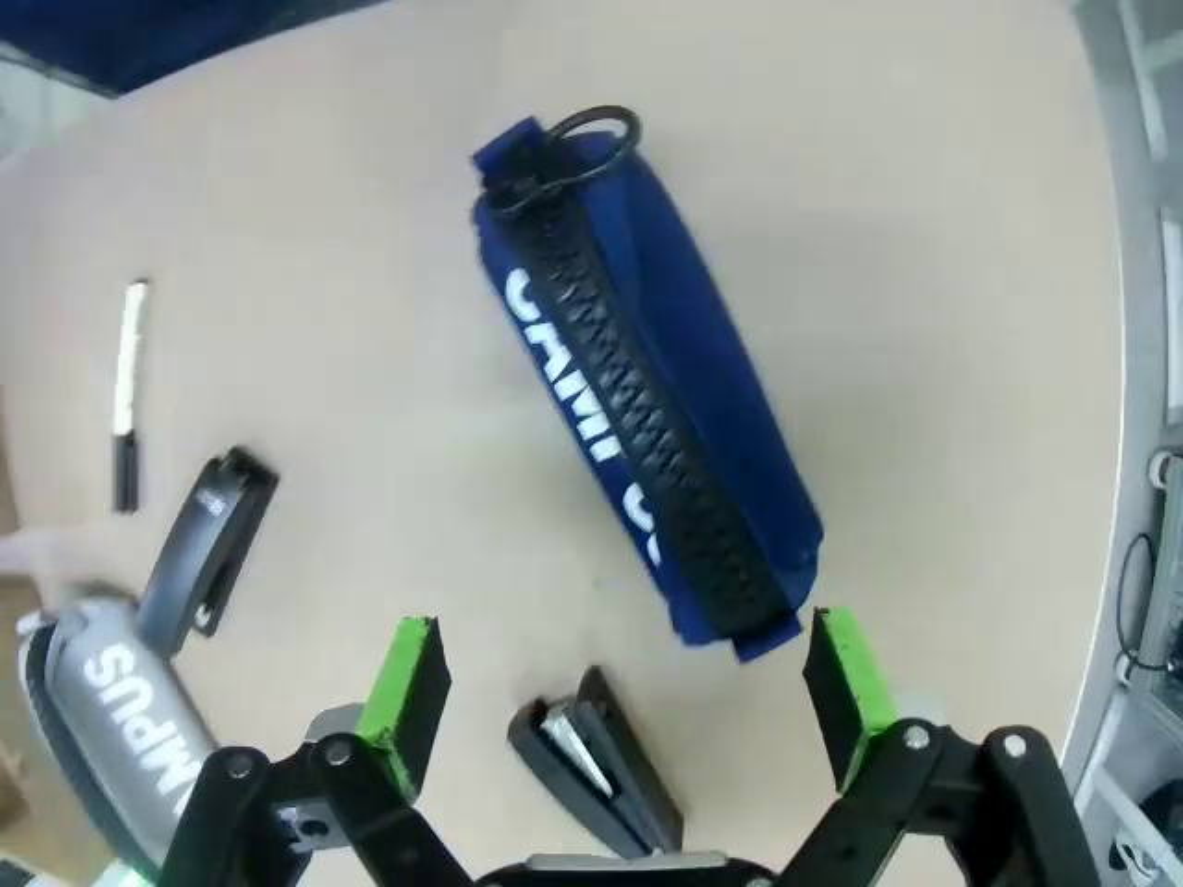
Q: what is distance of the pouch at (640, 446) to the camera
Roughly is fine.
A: Approximately 22 centimetres
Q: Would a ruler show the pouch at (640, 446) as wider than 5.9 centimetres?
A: Yep
